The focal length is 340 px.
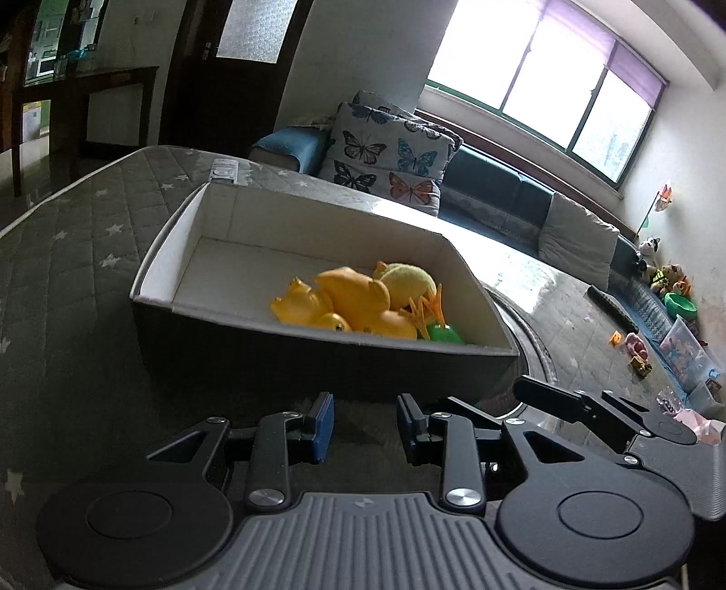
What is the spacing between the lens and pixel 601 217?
2.110 metres

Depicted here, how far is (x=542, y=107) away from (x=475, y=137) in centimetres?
83.2

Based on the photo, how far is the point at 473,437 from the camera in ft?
0.283

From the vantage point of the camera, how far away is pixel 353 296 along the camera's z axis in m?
0.271

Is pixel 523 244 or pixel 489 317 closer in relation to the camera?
pixel 489 317

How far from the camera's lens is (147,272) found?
17.5 centimetres

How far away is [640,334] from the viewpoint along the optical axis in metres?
0.607

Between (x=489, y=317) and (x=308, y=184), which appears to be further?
(x=308, y=184)

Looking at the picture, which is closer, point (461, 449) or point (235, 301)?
point (461, 449)

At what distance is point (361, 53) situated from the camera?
1483 millimetres

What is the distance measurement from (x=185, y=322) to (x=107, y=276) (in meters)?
0.176

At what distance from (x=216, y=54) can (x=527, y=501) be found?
105.99 inches

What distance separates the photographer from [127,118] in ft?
5.397

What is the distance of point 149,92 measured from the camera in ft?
5.062

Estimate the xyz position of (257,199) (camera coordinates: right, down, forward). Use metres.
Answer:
(-0.109, -0.120, 0.311)

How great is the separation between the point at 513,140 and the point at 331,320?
2.648 meters

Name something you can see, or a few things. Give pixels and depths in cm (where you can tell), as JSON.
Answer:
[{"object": "container", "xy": [317, 359], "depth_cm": 20.4}, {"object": "quilted grey bench", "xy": [68, 272]}]

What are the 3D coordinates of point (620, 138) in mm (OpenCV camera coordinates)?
(2248, -1599, 2016)
